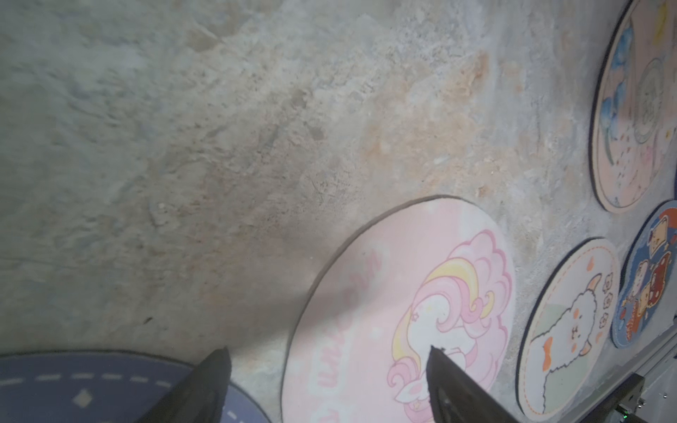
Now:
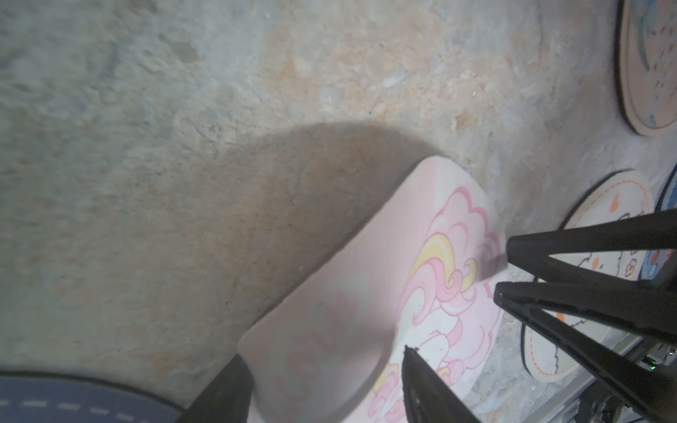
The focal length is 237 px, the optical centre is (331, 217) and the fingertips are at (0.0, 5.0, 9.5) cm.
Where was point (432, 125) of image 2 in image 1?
[462, 192]
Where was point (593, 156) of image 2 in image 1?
[574, 224]
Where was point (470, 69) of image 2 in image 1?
[490, 155]
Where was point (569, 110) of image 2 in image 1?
[556, 189]
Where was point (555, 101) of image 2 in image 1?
[547, 181]
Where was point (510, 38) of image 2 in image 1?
[518, 136]
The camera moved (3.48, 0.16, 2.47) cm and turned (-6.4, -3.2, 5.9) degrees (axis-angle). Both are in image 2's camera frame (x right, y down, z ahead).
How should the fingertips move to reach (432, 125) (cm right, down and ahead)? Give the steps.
In image 1: (462, 192)
Lens distortion: small
Corrected for the turn = (462, 192) rotated by (6.4, 3.2, -5.9) degrees = (478, 149)
Parallax in x = 478 − 432 = 46 px
Pixels from centre = 478 − 331 = 147 px
Depth = (focal length × move right − pixels from centre × move ahead) ÷ parallax = (237 × 3.48 − 147 × 2.47) ÷ 46 = (824.76 − 363.09) ÷ 46 = 461.67 ÷ 46 = 10.0 cm
Right of the camera ≈ 4.3 cm
Down from the camera ≈ -3.7 cm
From the fingertips = (right, down, depth) − fingertips = (4.3, -3.7, 10.0) − (0.0, 5.0, 9.5) = (4.3, -8.7, 0.5) cm
Between the fingers? no
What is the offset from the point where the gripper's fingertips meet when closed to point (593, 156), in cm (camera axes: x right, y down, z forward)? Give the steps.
In image 1: (574, 224)
Lens distortion: small, but non-square pixels can throw off triangulation
Estimated depth ≈ 15.4 cm
Right of the camera ≈ 17.1 cm
Down from the camera ≈ -3.8 cm
From the fingertips = (right, down, depth) − fingertips = (17.1, -3.8, 15.4) − (0.0, 5.0, 9.5) = (17.1, -8.8, 5.9) cm
Between the fingers? no
